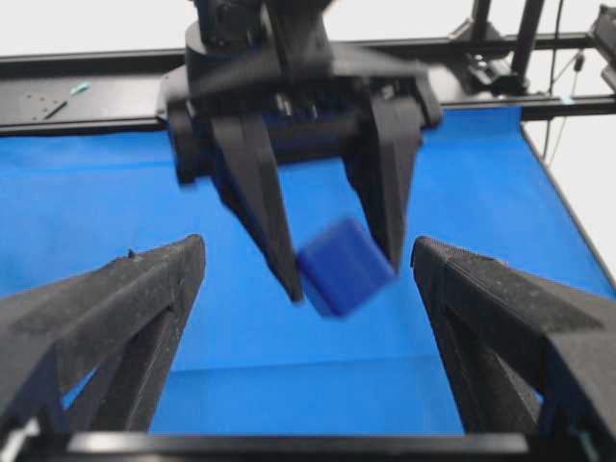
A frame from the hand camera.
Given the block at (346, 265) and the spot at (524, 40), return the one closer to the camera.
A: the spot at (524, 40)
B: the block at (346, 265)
B

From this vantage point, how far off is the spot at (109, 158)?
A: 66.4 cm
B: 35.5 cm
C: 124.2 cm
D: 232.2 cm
A

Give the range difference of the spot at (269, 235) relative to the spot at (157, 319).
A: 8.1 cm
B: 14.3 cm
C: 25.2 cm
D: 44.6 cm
A

